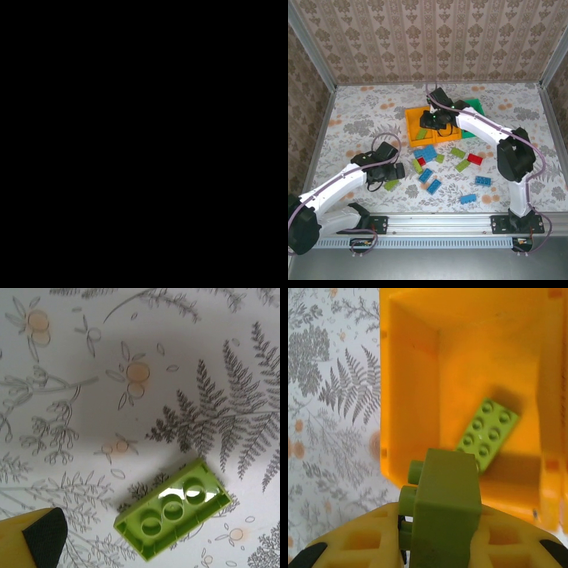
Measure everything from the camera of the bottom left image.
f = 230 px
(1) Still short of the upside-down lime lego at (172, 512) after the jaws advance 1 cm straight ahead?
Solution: Yes
